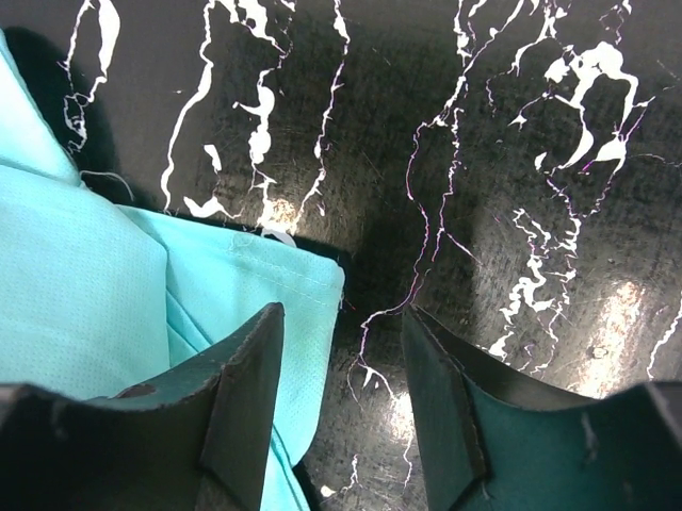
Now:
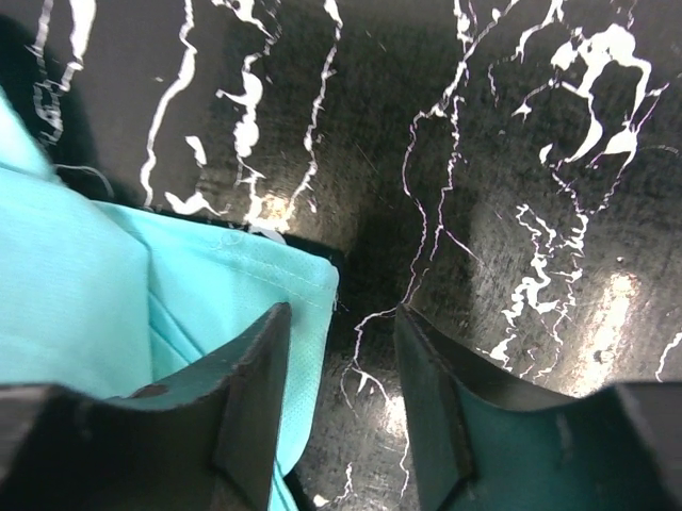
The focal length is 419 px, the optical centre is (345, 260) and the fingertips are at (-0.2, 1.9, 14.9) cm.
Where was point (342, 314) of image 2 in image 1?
[348, 312]
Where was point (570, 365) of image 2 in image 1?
[565, 361]
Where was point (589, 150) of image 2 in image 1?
[581, 158]
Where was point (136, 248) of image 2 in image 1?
[156, 249]
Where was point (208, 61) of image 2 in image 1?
[224, 74]
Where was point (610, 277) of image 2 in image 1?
[602, 277]
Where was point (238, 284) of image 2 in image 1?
[247, 285]
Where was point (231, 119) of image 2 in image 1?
[246, 129]
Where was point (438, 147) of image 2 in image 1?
[439, 155]
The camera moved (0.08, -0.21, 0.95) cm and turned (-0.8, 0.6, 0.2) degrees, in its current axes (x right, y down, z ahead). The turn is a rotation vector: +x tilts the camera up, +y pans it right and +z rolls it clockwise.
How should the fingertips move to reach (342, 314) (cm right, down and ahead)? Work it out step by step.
Match in image 1: (348, 312)
Lens distortion: small
Corrected for the turn = (348, 312) rotated by (0.8, -0.6, -0.2) degrees = (344, 306)
Disparity in y = 306 - 314 = -8 px, too small to triangulate
Depth by eye: about 15.7 cm
Right of the camera = (x - centre x) * depth / focal length = (342 - 345) * 15.7 / 419 = -0.1 cm
Down from the camera = (y - centre y) * depth / focal length = (314 - 260) * 15.7 / 419 = 2.0 cm
Offset = (right, down, depth) - fingertips = (-0.1, 2.0, 15.7) - (-0.2, 1.9, 14.9) = (0.1, 0.1, 0.8) cm
Is that point where the fingertips would close? yes
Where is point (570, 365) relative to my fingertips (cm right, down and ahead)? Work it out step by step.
Match in image 1: (565, 361)
Lens distortion: small
Corrected for the turn = (565, 361) rotated by (0.8, -0.6, -0.2) degrees = (559, 354)
Disparity in x = 559 - 570 = -11 px
Pixels from centre = 559 - 345 = 214 px
Depth = (focal length * move right - pixels from centre * move ahead) / disparity = (419 * 0.08 - 214 * 0.95) / (-11) = (33.52 - 203.3) / (-11) = -169.78 / (-11) = 15.4 cm
Right of the camera = (x - centre x) * depth / focal length = (570 - 345) * 15.4 / 419 = 8.3 cm
Down from the camera = (y - centre y) * depth / focal length = (365 - 260) * 15.4 / 419 = 3.9 cm
Offset = (right, down, depth) - fingertips = (8.3, 3.9, 15.4) - (-0.2, 1.9, 14.9) = (8.5, 2.0, 0.5) cm
Is that point where the fingertips would close? no
